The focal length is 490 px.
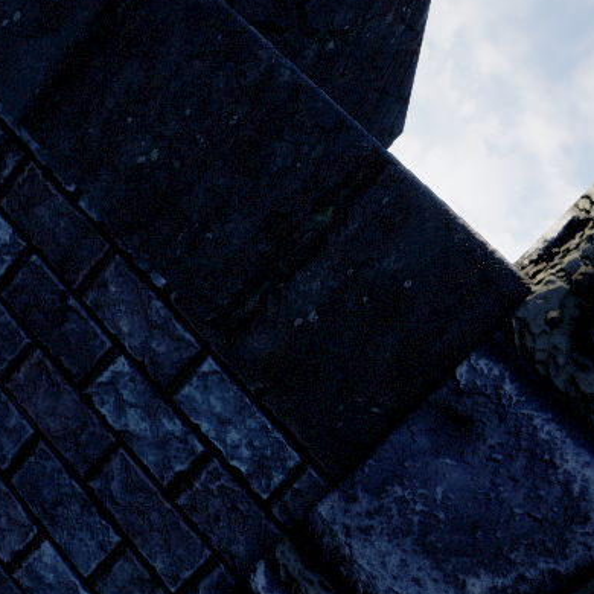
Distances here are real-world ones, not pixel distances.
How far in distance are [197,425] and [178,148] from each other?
614 mm

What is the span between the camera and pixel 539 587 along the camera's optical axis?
0.78 m

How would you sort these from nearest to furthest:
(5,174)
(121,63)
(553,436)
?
(553,436)
(121,63)
(5,174)

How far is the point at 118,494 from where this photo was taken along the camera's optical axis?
1.14 meters

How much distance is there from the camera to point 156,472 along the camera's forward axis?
43.9 inches

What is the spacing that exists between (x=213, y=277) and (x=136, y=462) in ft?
1.49

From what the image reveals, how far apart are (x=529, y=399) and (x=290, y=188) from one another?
0.64 metres

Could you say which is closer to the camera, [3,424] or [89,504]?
[89,504]

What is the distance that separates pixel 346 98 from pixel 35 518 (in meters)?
1.92

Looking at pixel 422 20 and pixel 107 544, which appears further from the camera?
pixel 422 20

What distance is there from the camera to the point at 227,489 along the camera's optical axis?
1051mm

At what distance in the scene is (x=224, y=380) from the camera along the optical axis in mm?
1078

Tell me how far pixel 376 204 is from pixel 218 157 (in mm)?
371

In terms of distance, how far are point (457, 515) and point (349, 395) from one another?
310mm

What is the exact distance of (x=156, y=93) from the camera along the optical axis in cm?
120

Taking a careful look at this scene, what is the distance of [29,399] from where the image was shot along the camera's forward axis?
1.25 meters

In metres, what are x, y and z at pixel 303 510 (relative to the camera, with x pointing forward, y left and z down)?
(0.99, -0.02, 0.45)

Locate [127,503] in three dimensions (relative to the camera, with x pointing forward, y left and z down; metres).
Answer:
(1.13, 0.38, 0.47)

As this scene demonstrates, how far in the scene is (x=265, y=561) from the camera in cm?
100

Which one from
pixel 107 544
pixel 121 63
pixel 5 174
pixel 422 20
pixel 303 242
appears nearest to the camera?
pixel 303 242

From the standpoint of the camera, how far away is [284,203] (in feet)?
3.50

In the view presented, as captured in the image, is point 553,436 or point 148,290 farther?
point 148,290

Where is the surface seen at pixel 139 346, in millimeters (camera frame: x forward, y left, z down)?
(1159, 345, 118)
